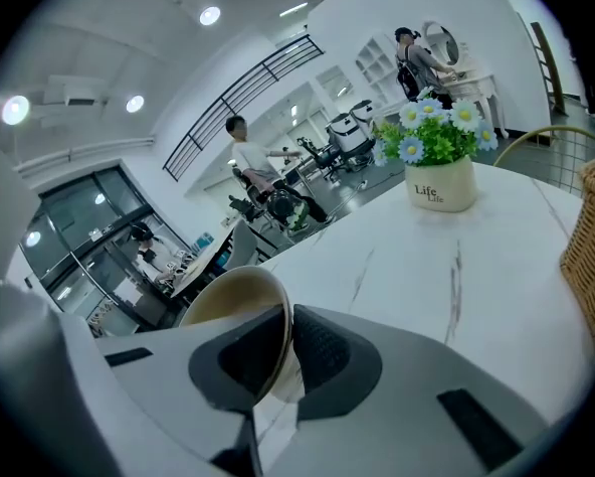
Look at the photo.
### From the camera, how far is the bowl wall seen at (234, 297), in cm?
14.2 centimetres

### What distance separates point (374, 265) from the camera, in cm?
21.1 centimetres

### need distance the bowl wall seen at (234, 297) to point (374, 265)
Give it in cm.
19.2 centimetres

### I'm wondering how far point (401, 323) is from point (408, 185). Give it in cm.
22.9 centimetres

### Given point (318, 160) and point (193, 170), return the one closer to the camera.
point (318, 160)

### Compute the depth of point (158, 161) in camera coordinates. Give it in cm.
370.8 centimetres

